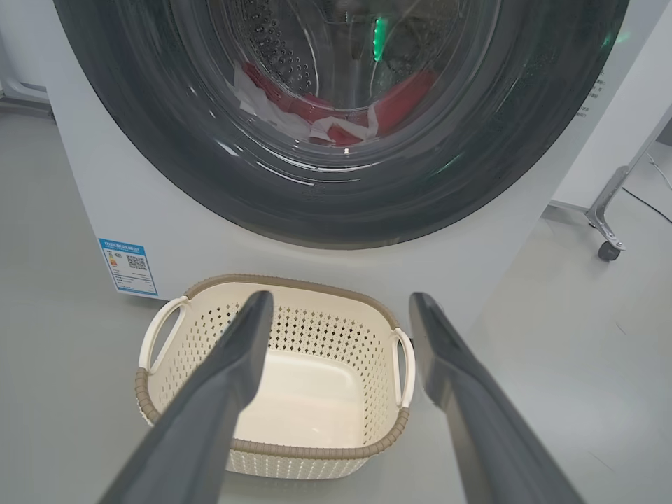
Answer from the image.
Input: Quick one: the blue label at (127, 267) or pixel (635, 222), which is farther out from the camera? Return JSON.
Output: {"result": "pixel (635, 222)"}
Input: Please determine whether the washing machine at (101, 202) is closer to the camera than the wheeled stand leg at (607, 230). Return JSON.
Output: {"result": true}
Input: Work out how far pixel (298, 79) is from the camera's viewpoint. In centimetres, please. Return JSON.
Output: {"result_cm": 42.7}
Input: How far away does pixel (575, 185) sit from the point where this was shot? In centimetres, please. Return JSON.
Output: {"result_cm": 103.0}
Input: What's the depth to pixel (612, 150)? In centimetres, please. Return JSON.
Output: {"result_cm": 94.7}
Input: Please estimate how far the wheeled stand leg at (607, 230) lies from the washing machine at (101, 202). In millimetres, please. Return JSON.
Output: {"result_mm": 1275}
